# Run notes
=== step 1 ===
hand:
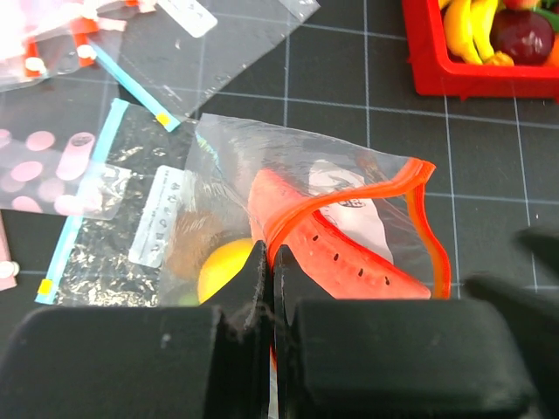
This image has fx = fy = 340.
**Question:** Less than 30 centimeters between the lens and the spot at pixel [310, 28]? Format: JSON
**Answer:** {"value": false}

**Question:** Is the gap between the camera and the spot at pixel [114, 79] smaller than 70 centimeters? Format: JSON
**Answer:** {"value": true}

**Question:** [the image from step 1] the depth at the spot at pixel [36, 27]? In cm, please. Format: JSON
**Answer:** {"value_cm": 36.2}

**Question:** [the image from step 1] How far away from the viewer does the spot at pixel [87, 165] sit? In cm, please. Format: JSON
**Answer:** {"value_cm": 33.8}

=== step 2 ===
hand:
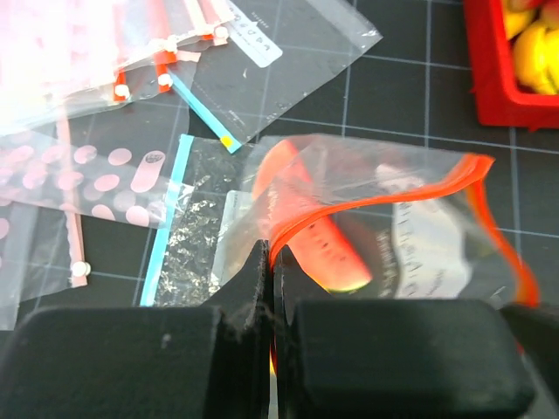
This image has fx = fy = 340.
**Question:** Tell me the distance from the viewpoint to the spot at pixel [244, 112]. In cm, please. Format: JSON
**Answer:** {"value_cm": 42.6}

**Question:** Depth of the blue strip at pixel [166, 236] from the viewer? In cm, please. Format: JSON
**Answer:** {"value_cm": 38.4}

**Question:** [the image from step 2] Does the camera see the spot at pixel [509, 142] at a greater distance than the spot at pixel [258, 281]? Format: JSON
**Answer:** {"value": true}

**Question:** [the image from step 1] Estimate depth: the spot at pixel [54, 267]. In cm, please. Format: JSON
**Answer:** {"value_cm": 34.0}

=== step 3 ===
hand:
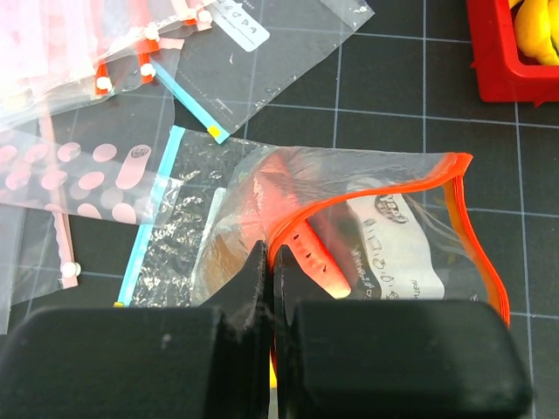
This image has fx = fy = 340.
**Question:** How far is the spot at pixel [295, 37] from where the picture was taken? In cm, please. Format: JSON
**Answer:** {"value_cm": 42.6}

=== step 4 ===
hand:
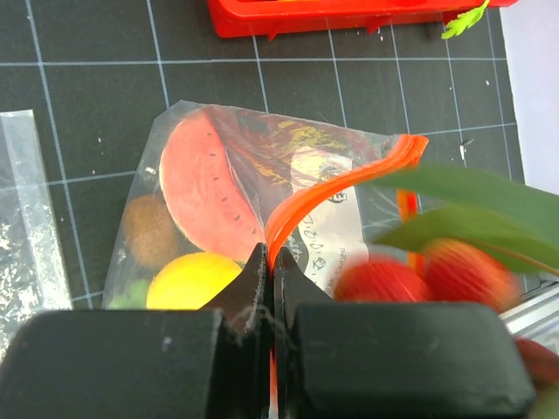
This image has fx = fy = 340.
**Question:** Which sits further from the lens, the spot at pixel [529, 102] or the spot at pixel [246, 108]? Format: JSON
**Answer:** {"value": "spot at pixel [529, 102]"}

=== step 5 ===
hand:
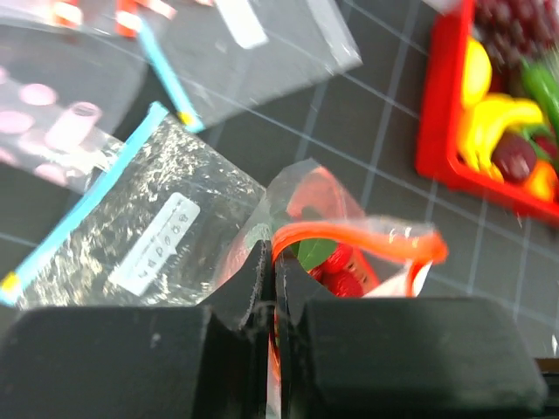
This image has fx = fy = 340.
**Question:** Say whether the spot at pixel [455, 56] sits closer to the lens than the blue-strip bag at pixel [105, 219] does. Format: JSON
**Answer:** {"value": false}

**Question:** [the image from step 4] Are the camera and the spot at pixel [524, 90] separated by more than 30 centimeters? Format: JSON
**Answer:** {"value": true}

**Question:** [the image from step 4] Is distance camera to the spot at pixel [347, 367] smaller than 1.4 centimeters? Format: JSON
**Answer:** {"value": false}

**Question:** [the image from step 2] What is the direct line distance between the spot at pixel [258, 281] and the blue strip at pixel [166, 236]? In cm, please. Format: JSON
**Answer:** {"value_cm": 30.7}

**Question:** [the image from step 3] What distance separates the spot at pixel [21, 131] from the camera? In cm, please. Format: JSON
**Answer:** {"value_cm": 40.0}

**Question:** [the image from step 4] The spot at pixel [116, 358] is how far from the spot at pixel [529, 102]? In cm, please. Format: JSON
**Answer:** {"value_cm": 72.7}

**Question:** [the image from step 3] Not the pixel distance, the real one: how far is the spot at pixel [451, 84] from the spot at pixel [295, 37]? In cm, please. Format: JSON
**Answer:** {"value_cm": 19.8}

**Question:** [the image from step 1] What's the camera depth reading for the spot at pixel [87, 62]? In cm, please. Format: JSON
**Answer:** {"value_cm": 37.4}

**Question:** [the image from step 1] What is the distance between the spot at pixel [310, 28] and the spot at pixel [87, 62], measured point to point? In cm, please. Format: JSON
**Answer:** {"value_cm": 26.9}

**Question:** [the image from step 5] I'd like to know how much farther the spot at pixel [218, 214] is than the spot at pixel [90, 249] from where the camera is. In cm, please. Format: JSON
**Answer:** {"value_cm": 5.1}

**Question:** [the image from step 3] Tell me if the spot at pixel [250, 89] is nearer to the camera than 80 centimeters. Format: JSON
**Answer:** {"value": true}

